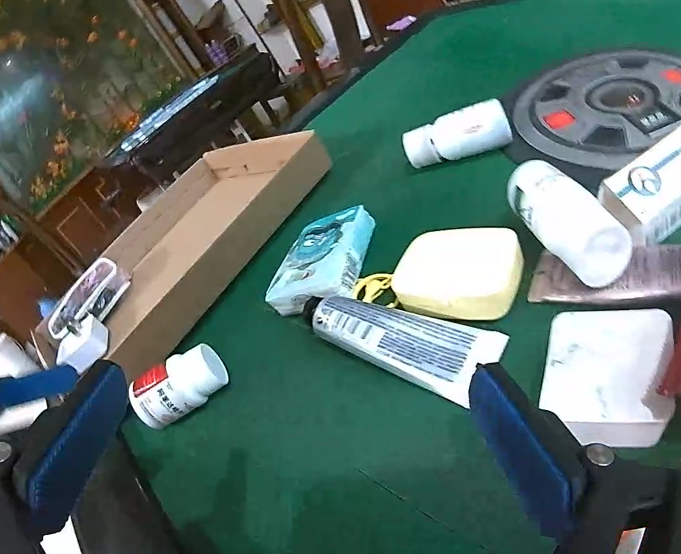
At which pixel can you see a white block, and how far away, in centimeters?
(607,375), 11.9 centimeters

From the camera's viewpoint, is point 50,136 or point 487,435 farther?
point 50,136

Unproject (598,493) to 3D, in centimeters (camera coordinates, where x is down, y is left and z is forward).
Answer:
(4.1, -4.9, 5.9)

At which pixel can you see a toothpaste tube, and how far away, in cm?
[405, 342], 18.9 cm

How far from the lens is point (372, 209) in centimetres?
30.7

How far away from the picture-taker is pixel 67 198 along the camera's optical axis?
2.422 m

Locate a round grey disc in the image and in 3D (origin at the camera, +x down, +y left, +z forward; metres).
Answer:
[628,109], at (-0.116, -0.218, 0.235)

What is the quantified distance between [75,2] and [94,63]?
1.884 ft

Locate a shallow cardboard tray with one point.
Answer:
[236, 196]

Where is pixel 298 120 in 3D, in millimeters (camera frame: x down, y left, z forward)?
(-218, 56, 550)

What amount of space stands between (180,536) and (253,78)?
1.963 metres

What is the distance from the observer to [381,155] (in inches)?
14.33

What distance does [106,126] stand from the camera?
261.8 cm

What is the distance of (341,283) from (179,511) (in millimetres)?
156

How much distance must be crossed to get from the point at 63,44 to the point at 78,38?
0.131 m

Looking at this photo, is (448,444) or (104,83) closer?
(448,444)

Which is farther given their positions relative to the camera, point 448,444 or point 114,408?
point 448,444

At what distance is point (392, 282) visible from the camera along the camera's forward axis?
215 millimetres

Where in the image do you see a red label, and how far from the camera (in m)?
[150, 378], 0.224 m

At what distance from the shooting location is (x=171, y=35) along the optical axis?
283.1 cm

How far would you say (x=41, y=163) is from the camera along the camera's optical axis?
7.555 ft

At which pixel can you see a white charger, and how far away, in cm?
[84, 348], 29.7 cm

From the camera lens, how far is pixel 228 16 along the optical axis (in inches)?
115.71
